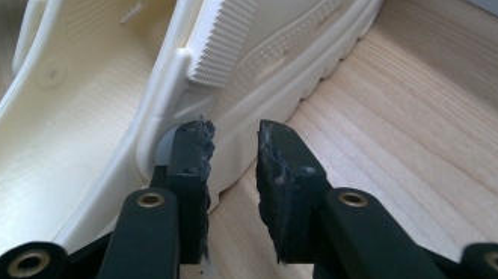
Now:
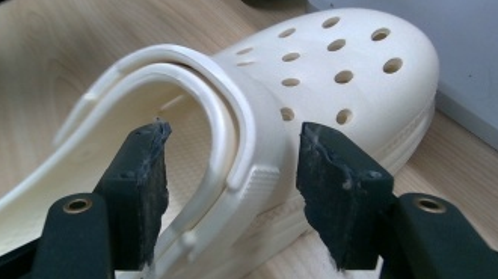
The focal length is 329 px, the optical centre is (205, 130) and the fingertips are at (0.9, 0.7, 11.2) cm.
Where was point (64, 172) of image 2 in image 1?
[33, 101]
